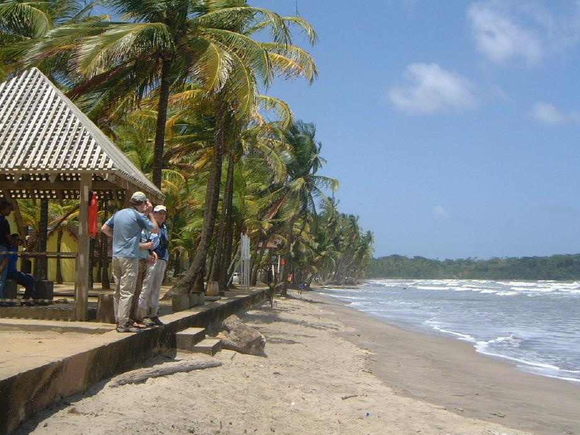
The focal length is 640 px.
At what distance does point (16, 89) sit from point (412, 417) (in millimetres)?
7353

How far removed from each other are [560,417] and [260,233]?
91.5ft

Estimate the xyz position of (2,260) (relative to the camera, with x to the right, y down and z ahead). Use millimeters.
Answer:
(-4203, 626, 9374)

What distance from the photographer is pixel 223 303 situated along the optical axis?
575 inches

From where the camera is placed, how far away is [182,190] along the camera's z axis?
1088 inches

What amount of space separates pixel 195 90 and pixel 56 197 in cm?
526

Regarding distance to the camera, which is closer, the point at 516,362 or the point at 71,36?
the point at 71,36

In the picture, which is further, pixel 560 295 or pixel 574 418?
pixel 560 295

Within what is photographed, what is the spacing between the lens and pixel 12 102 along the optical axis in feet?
30.9

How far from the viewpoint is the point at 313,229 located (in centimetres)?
5038

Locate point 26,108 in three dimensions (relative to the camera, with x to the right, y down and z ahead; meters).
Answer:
(-3.83, -1.58, 9.30)

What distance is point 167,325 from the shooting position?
8646mm

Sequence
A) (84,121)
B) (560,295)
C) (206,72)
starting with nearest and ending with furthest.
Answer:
(84,121)
(206,72)
(560,295)

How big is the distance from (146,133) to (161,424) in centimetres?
1629

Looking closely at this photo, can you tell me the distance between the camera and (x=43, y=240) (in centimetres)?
1461

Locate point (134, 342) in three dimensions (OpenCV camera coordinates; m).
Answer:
(-1.78, 1.43, 7.33)

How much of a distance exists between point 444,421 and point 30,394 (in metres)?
4.31

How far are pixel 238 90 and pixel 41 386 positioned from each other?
7845 mm

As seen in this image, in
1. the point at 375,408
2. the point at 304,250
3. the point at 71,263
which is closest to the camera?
the point at 375,408

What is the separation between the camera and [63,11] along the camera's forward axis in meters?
18.5

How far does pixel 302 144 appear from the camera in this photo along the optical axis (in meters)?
32.1

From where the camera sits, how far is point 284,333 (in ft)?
48.3

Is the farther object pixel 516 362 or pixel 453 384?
pixel 516 362
